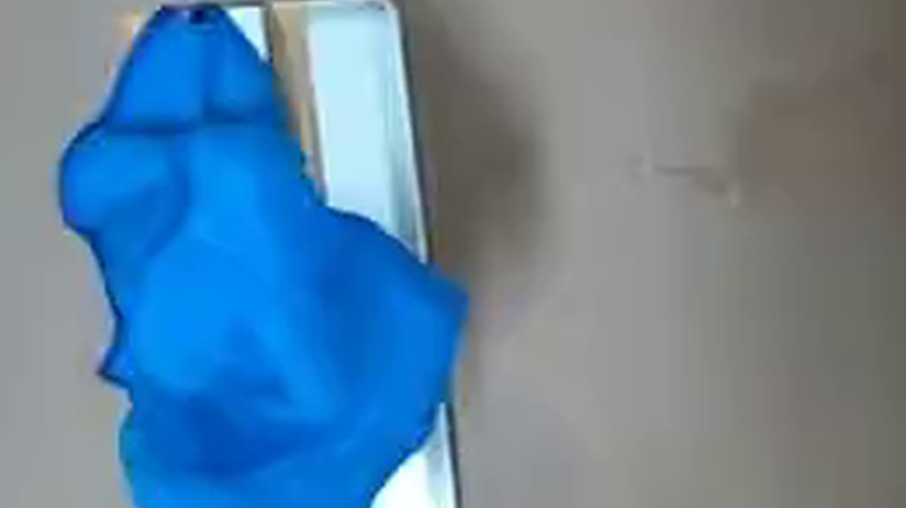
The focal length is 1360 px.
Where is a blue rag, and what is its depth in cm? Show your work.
Position in the image: (281, 345)
Endpoints: (78, 139), (376, 493)
Apparent size = sqrt((376 - 78)^2 + (493 - 139)^2) = 463 px
Physical size: about 15.2 cm
Distance from the camera = focal length * physical size / apparent size = 1360 * 15.2 / 463 = 44.6 cm
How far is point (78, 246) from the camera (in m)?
0.585
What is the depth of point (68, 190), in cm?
42.4
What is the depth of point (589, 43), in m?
0.582
